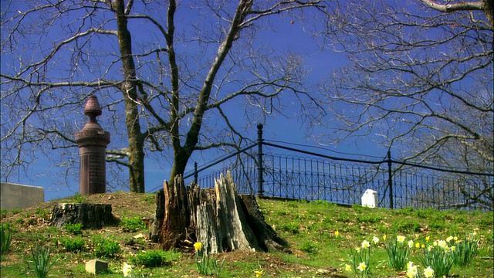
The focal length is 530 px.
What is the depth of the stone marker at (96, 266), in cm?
671.5
